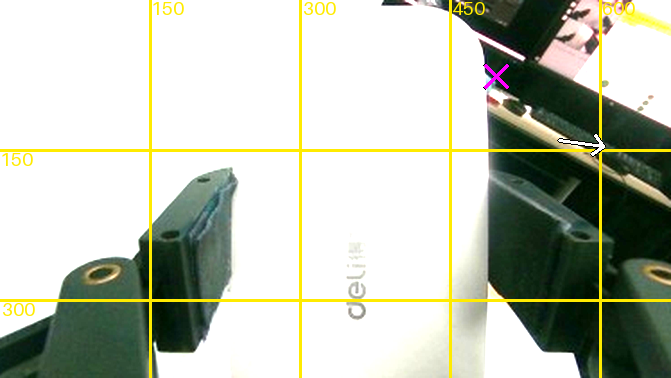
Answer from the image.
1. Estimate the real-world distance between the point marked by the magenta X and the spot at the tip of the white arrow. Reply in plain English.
roughly 43.8 cm
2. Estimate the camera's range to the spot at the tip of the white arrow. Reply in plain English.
136.1 cm from the camera.
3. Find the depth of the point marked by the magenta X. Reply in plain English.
Its depth is about 146.9 cm.
